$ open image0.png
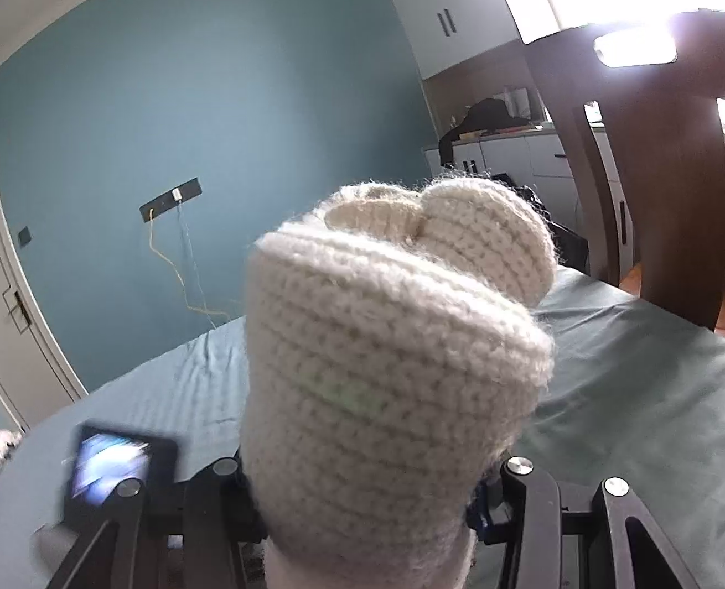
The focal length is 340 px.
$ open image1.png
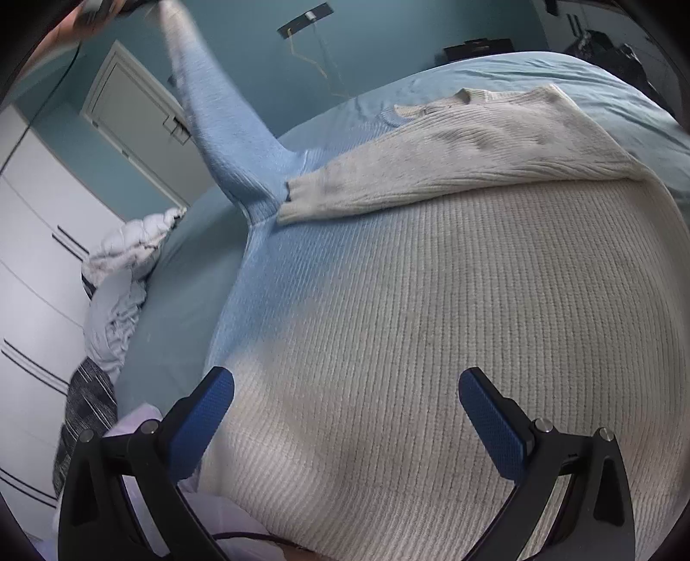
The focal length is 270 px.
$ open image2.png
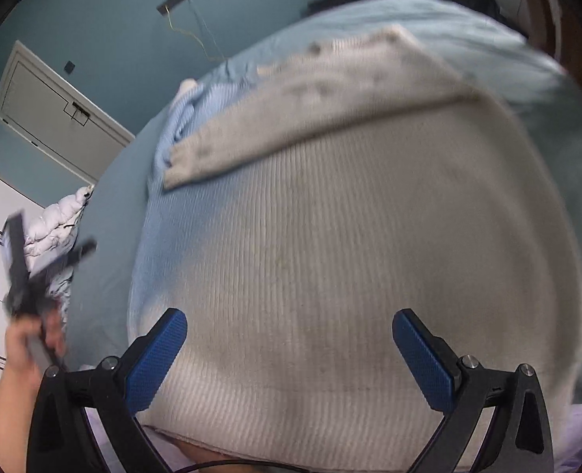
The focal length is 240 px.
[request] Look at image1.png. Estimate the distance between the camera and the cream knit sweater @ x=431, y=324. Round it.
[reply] 0.19 metres
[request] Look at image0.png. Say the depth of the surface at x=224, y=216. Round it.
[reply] 1.48 metres
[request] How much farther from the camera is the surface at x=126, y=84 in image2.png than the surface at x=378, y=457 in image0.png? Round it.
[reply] 1.01 metres
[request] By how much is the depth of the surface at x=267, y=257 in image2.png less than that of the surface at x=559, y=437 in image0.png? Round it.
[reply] 0.05 metres
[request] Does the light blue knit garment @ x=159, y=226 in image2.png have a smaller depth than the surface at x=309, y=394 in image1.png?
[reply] No
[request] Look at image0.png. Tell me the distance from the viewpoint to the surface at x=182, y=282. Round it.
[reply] 1.47 metres
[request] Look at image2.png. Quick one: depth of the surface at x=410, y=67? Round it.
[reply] 0.21 metres
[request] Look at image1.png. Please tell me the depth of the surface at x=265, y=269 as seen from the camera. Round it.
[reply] 0.33 metres
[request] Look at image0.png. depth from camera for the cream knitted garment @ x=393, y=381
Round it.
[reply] 0.06 metres
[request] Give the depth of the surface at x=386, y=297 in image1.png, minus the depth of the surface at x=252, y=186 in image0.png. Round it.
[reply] -1.27 metres
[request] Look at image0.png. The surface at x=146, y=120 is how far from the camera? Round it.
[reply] 1.20 metres
